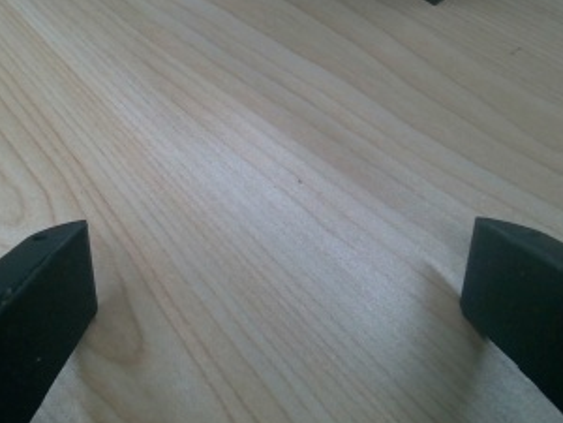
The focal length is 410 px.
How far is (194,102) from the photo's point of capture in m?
0.12

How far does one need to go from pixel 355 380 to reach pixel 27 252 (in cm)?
6.8

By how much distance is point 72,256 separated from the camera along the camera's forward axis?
68 mm

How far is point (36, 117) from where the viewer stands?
0.367 ft

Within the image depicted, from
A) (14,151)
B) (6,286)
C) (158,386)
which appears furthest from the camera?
(14,151)

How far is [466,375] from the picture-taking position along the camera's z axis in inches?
3.58

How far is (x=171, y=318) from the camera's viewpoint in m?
0.09

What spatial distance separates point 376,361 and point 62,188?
0.286ft

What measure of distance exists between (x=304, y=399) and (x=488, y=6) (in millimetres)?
149

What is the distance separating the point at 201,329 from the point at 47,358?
0.03m

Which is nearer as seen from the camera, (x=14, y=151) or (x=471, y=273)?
(x=471, y=273)

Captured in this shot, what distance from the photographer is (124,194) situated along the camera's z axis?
0.338 ft

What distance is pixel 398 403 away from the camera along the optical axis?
8.7cm

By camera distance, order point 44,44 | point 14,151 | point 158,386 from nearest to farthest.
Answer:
point 158,386, point 14,151, point 44,44

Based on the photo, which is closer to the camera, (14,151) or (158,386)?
(158,386)

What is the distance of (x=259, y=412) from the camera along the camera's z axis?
8.3 centimetres

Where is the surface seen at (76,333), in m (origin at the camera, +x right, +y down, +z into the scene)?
(-0.037, 0.022, 0.070)

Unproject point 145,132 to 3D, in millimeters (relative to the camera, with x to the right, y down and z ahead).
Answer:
(-39, -23, 113)

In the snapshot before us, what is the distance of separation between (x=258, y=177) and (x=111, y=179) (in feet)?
0.13

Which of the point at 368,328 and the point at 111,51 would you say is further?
the point at 111,51

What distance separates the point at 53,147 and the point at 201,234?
0.05m

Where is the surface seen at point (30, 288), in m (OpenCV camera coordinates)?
(-0.037, 0.011, 0.057)

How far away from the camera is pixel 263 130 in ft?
0.38
